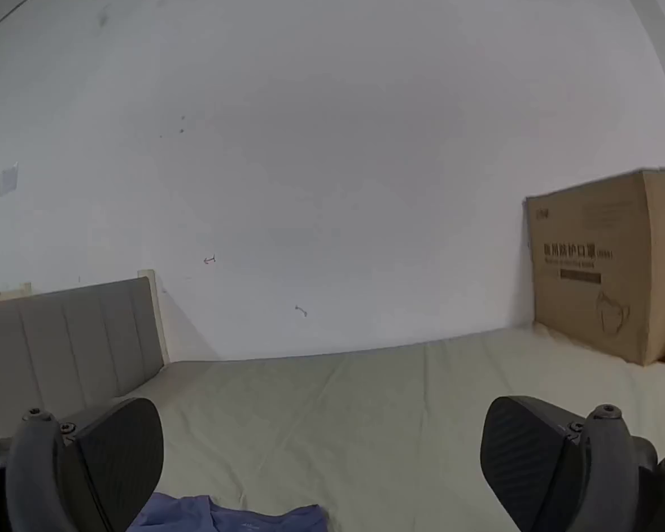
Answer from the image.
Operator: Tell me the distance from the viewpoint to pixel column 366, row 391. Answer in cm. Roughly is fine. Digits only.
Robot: 80
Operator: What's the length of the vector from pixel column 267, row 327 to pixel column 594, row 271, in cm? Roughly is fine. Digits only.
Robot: 114
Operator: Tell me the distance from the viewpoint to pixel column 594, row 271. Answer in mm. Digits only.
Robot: 755
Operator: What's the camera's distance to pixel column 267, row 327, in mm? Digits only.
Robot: 1185
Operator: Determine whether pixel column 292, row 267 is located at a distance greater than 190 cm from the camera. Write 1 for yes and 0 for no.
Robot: 0
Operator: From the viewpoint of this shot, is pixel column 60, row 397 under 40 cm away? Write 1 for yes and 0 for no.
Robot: 0
